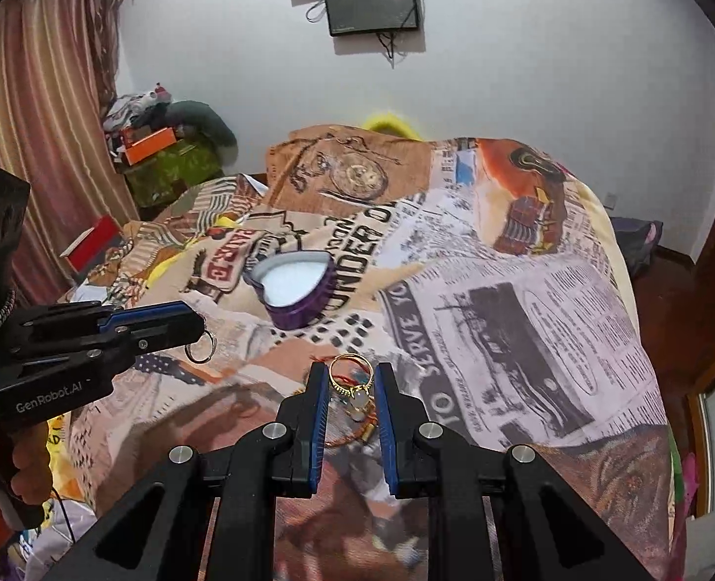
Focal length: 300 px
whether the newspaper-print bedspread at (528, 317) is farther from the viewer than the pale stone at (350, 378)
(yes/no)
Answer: yes
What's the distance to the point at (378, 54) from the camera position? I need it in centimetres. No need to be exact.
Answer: 106
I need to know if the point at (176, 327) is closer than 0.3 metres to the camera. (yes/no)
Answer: yes
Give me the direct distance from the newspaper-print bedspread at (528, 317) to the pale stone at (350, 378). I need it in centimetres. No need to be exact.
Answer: 18
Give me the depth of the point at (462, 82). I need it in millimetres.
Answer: 1052
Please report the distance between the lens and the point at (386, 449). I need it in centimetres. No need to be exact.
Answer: 8
